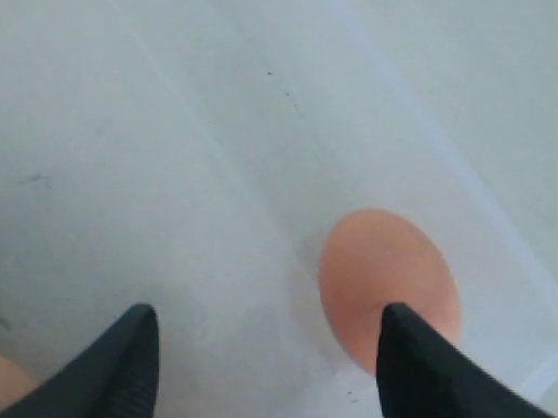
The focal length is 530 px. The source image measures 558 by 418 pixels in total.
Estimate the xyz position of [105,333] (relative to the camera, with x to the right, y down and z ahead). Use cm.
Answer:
(-3.2, 2.3, 10.0)

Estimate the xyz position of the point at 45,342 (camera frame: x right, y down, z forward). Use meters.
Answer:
(-0.078, 0.045, 0.179)

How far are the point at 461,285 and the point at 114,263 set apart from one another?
0.13 metres

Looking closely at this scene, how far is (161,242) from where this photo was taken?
194 millimetres

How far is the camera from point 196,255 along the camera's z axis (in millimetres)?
195

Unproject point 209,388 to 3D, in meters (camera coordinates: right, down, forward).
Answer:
(-0.024, 0.062, 0.187)

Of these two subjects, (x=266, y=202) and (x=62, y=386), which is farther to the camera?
(x=266, y=202)

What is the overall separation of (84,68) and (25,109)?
0.087ft

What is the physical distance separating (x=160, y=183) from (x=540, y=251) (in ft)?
0.52

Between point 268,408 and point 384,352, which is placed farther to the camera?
point 268,408

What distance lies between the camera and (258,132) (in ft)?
0.69

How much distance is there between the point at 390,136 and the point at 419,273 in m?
0.08

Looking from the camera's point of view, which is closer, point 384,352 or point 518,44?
point 384,352

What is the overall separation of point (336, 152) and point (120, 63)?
0.301 ft

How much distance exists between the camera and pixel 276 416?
0.19 m

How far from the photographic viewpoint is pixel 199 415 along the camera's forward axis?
0.18 m

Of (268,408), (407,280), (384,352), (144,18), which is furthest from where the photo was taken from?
(144,18)

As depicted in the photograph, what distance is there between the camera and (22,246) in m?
0.18

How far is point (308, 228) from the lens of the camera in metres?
0.21

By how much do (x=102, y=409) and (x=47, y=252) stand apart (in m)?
0.12

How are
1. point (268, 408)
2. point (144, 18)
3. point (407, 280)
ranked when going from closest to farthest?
point (407, 280) → point (268, 408) → point (144, 18)

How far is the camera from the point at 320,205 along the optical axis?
0.687 feet

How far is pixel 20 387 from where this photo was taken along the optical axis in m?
0.15
